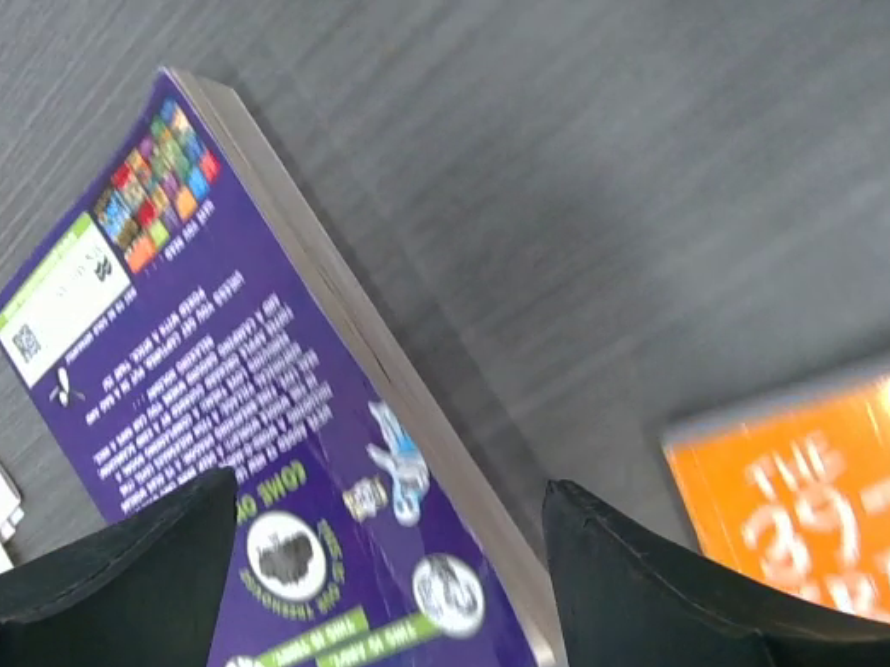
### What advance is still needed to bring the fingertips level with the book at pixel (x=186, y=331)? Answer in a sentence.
Depth-wise, along the approach, the book at pixel (x=186, y=331) lies in front of the fingers by 7.0 centimetres.

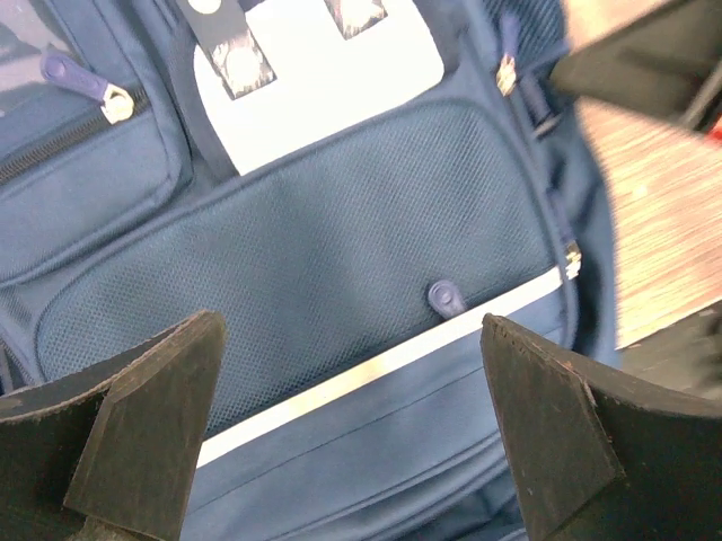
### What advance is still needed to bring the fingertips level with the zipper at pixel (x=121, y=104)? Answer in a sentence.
Depth-wise, along the approach, the zipper at pixel (x=121, y=104) lies in front of the fingers by 10.1 centimetres.

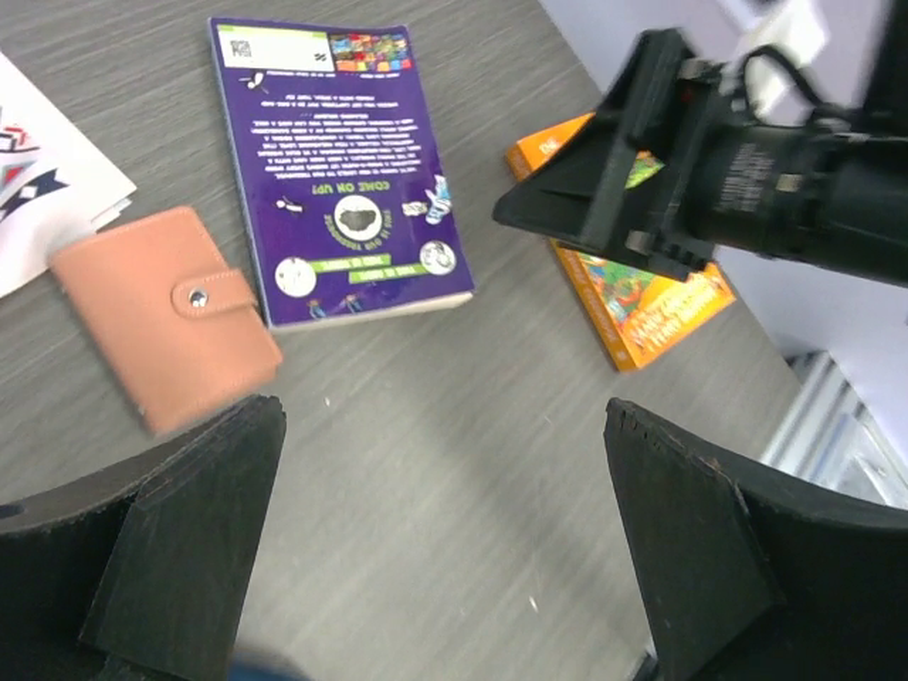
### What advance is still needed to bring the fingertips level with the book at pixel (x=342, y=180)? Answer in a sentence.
Depth-wise, along the approach, the book at pixel (x=342, y=180) lies in front of the fingers by 22.1 centimetres.

